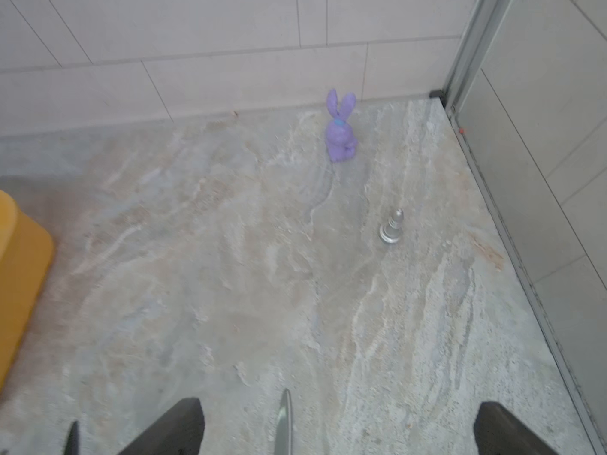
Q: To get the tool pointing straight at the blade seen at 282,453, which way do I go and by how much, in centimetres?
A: 5.2 cm left, then 19.4 cm down
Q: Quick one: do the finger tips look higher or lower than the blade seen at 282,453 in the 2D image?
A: higher
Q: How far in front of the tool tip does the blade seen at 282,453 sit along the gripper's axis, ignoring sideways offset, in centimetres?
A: approximately 9.9 cm
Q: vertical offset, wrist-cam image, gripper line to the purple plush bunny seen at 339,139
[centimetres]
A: 3.8 cm up
